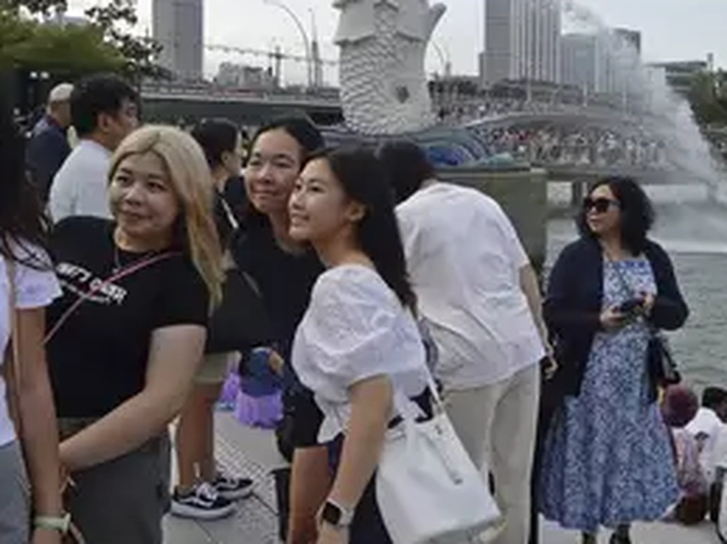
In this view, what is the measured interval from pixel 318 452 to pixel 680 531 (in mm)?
2909

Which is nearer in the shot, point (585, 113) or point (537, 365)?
point (537, 365)

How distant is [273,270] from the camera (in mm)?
3622

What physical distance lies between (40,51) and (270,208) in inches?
1394

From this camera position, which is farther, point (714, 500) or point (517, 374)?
point (714, 500)

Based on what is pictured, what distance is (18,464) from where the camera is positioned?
6.38 feet

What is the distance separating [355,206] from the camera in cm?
251

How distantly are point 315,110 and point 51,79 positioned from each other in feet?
143

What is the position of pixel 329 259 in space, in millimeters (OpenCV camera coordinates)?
(-85, -36, 2559)

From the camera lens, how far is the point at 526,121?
38.2 m

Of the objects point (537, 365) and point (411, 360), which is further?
point (537, 365)

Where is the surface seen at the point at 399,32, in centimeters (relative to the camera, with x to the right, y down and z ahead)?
(54, -348, 1383)

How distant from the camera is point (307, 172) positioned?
2.52m

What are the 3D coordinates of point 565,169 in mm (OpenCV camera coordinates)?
(7022, -3562, 33079)

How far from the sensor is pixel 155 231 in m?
2.35

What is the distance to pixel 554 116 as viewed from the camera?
127ft

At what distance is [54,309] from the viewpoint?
2.35 m

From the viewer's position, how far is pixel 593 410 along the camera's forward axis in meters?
3.94

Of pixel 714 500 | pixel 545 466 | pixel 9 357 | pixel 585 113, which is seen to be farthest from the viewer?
pixel 585 113

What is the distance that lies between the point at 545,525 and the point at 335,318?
2.64m

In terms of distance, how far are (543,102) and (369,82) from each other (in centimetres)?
3222

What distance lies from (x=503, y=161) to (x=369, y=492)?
10.8m

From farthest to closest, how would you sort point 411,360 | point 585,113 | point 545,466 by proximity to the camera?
point 585,113 → point 545,466 → point 411,360
